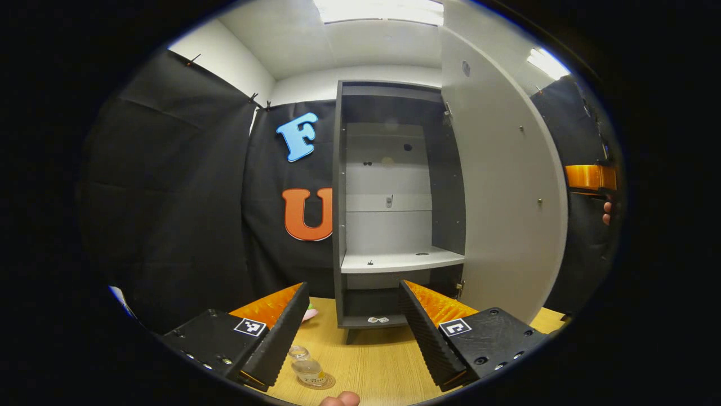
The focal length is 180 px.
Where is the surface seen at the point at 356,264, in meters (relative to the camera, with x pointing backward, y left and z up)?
(-0.431, 0.006, -0.170)

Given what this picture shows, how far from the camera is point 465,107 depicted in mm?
359

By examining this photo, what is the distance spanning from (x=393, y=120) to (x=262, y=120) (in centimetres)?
81.1

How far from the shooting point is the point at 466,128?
381 millimetres

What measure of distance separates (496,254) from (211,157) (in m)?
1.11

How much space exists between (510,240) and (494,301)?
0.511 feet

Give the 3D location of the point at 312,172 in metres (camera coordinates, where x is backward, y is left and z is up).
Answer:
(-0.890, 0.238, 0.185)

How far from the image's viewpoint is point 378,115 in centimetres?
62.8

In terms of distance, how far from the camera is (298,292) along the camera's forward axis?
0.12m

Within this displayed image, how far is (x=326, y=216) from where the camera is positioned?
2.760 ft

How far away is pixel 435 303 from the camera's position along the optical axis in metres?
0.10

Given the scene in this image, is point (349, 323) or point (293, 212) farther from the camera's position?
point (293, 212)

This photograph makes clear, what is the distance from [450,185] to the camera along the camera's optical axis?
1.716 feet

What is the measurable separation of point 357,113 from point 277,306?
0.70 metres

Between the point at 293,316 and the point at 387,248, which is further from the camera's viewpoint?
the point at 387,248

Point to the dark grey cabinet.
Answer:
[341,186]

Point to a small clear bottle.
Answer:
(307, 369)

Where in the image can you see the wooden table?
[372,361]

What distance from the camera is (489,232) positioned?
1.059ft
